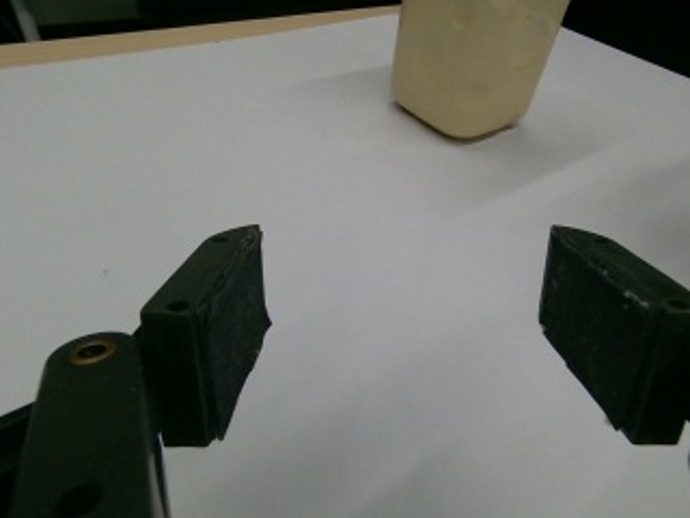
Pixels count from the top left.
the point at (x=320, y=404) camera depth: 16.5 cm
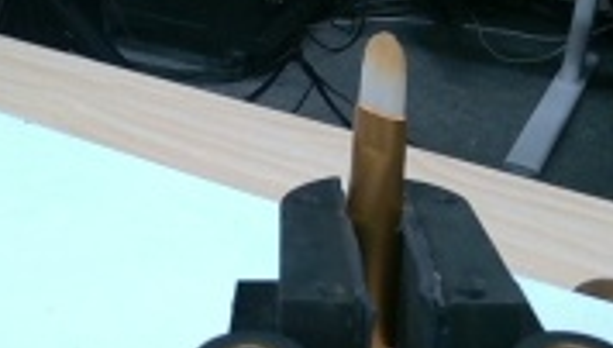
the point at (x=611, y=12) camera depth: 182.4 cm
